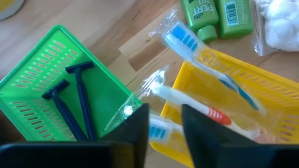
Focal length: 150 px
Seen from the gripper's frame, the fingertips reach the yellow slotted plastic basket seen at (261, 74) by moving 10.5 centimetres right, 1.3 centimetres up and 5.3 centimetres forward.
